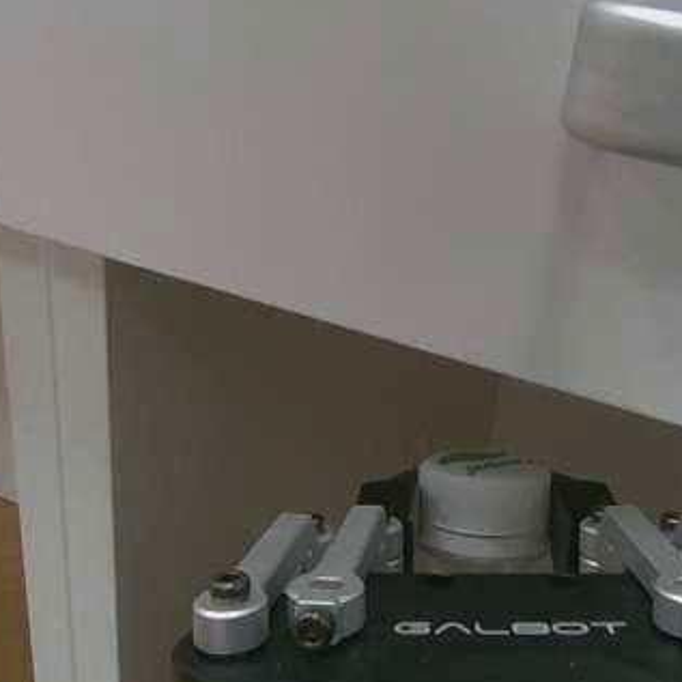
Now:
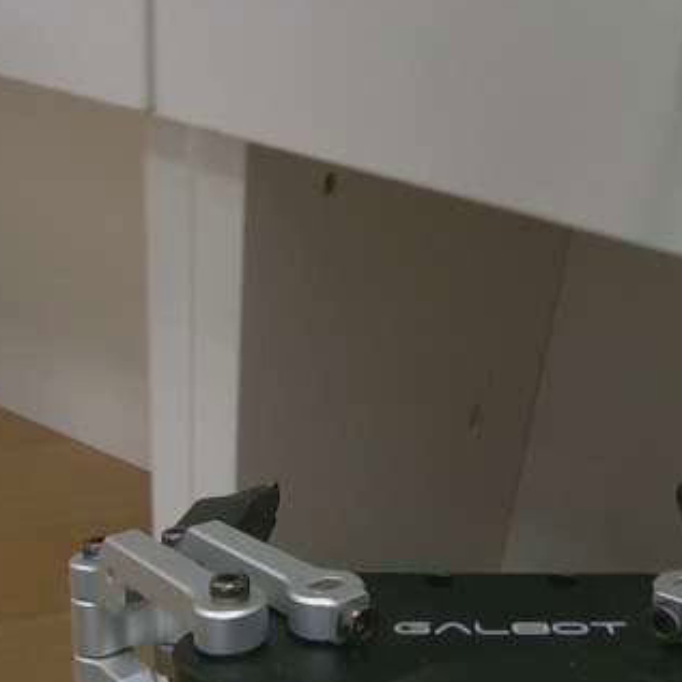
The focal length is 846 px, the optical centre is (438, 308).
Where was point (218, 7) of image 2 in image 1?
[46, 109]
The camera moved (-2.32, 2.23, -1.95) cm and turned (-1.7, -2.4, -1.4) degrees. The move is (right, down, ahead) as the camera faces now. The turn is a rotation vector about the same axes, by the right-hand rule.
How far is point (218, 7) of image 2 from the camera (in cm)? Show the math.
Same point in image 1: (46, 109)
Lens distortion: small
With the camera's turn undone = (46, 109) rotated by (1.7, 2.4, 1.4) degrees = (91, 77)
Shift in x = 91 - 218 = -127 px
Pixels from centre = 91 - 438 = -347 px
Depth = (focal length * move right - pixels from centre * move ahead) / shift = (846 * (-2.32) - (-347) * (-1.95)) / (-127) = (-1962.72 - 676.65) / (-127) = -2639.37 / (-127) = 20.8 cm
